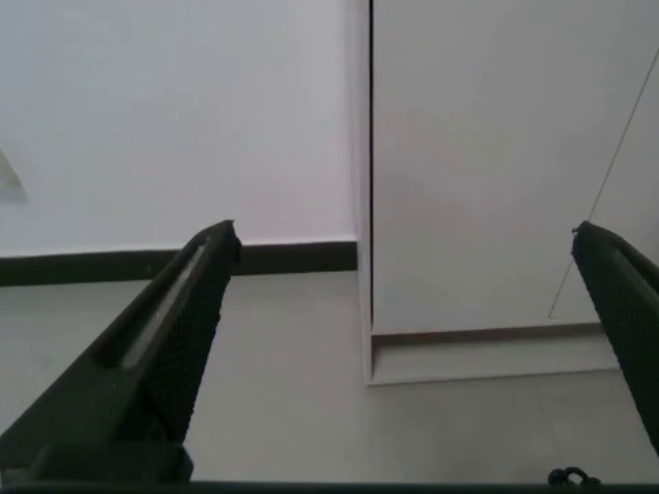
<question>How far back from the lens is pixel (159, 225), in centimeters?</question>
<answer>It's 77.9 centimeters away.</answer>
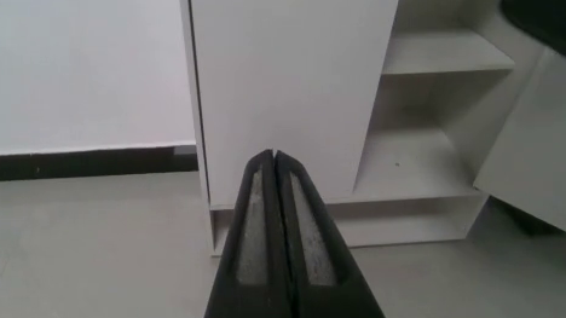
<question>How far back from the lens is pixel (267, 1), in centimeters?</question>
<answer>It's 45.0 centimeters away.</answer>
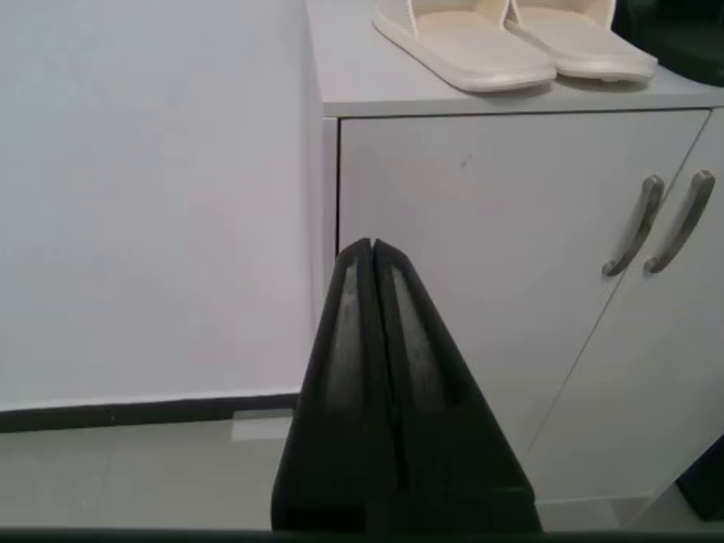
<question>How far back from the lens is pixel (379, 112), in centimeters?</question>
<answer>It's 28.5 centimeters away.</answer>
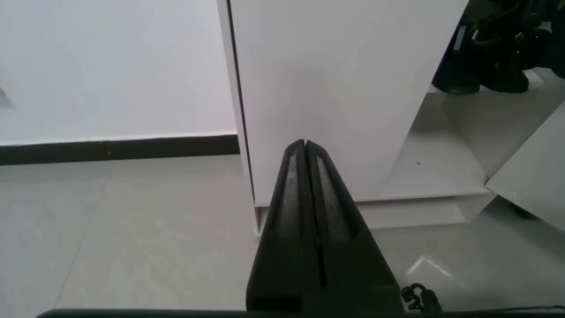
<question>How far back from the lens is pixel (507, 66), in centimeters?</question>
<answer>It's 38.2 centimeters away.</answer>
